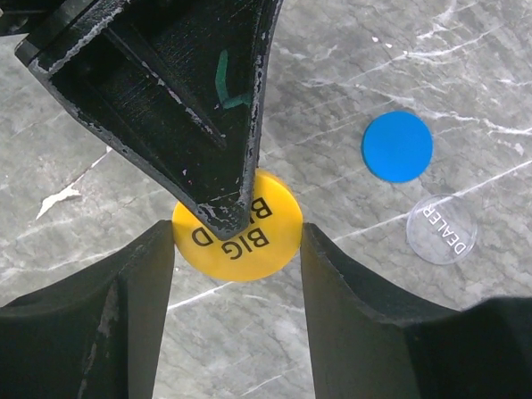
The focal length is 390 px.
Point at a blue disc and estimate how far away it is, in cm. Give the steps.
Pixel: (398, 144)
Endpoints: (361, 146), (432, 146)
Apparent size = 432 - 361 = 71 px
Physical size: about 5.1 cm
Depth = focal length * physical size / apparent size = 390 * 5.1 / 71 = 28.0 cm
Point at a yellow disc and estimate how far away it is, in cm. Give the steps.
Pixel: (245, 258)
Endpoints: (183, 256), (299, 208)
Apparent size = sqrt((299 - 183)^2 + (256 - 208)^2) = 126 px
Physical size: about 4.9 cm
Depth = focal length * physical size / apparent size = 390 * 4.9 / 126 = 15.2 cm
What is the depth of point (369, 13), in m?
0.275
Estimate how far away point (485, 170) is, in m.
0.279
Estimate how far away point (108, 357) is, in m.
0.082
